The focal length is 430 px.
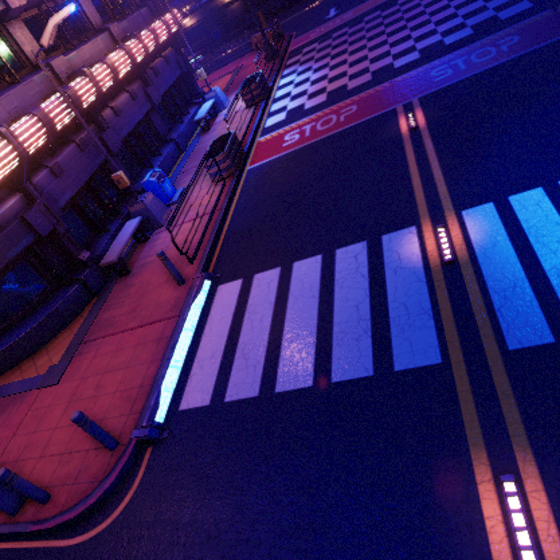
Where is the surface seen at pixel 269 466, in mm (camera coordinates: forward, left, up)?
(6208, 162, -2848)

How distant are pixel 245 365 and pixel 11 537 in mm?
5375

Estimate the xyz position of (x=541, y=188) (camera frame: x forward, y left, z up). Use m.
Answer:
(8.53, -4.91, 1.65)

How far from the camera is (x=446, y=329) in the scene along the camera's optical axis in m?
6.85

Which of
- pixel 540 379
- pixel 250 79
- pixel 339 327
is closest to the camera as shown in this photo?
pixel 540 379

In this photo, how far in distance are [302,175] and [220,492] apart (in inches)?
398

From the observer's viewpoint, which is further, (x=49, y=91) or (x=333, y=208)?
(x=49, y=91)

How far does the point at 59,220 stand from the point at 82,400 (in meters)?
5.86

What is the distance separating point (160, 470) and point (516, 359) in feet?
19.3

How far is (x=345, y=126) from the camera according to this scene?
50.2ft

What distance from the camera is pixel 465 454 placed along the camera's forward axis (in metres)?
5.19

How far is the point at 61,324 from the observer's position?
12.5 metres

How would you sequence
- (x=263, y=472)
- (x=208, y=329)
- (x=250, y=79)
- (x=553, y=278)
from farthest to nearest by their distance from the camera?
(x=250, y=79)
(x=208, y=329)
(x=553, y=278)
(x=263, y=472)

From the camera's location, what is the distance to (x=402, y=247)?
8.96 m

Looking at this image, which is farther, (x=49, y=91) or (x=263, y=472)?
(x=49, y=91)

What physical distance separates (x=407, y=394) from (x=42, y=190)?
38.7 feet

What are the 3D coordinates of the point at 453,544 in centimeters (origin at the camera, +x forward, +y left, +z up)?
(446, -193, -294)

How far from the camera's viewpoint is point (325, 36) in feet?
89.6

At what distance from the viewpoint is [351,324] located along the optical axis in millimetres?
7860

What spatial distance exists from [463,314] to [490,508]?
3.12 metres

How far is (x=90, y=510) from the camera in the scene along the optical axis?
22.6 feet

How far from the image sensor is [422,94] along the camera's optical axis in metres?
14.5

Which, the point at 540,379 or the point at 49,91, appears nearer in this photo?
the point at 540,379
